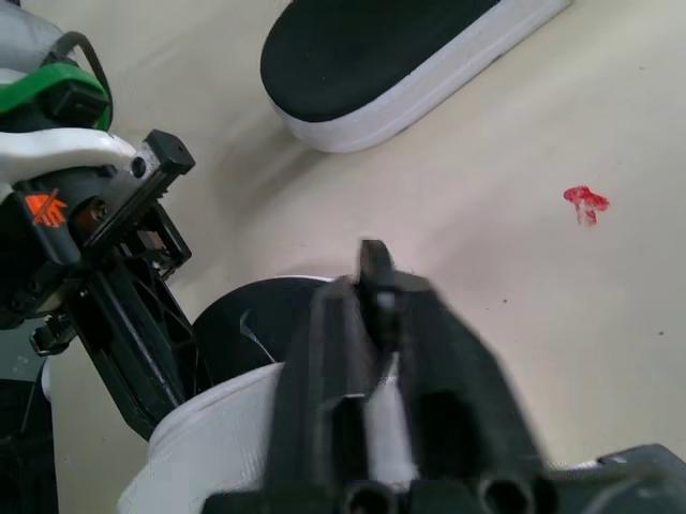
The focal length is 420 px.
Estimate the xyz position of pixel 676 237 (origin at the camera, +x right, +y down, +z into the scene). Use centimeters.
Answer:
(9.5, -0.7, 11.6)

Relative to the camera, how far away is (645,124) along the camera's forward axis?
129 millimetres

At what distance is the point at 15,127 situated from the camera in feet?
0.43

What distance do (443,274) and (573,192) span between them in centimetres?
5.0

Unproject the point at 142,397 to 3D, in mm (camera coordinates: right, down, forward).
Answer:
(-63, 43, 129)

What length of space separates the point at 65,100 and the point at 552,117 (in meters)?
0.17

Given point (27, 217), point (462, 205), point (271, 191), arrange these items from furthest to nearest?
point (271, 191), point (462, 205), point (27, 217)

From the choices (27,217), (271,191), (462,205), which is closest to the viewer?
(27,217)

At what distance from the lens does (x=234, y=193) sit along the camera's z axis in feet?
0.66

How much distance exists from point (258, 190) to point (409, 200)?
7.6cm

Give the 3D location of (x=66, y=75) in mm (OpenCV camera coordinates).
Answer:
(-92, -62, 135)

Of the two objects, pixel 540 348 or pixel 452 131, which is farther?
pixel 452 131

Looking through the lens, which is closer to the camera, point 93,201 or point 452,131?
point 93,201

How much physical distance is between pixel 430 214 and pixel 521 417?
0.10m

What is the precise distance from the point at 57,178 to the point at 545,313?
15.5 centimetres

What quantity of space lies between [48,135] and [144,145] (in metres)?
0.04

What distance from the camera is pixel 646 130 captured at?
0.13 metres

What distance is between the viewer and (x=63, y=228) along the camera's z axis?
0.12 meters

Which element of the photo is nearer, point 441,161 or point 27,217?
point 27,217

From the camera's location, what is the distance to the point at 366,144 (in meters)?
0.17

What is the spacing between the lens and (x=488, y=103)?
15.7 cm

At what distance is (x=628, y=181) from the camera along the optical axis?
12.6 cm

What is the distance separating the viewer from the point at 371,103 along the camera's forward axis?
0.516 ft
